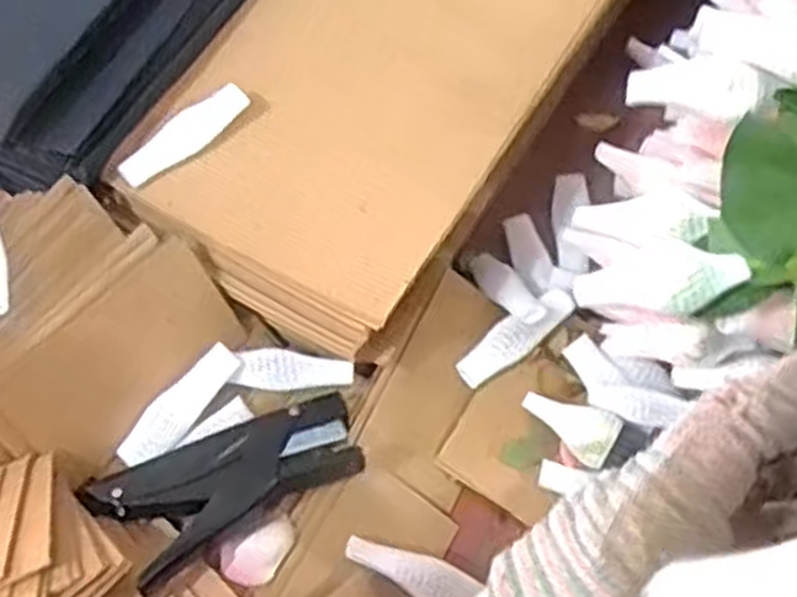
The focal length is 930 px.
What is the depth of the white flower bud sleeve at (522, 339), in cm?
59.9
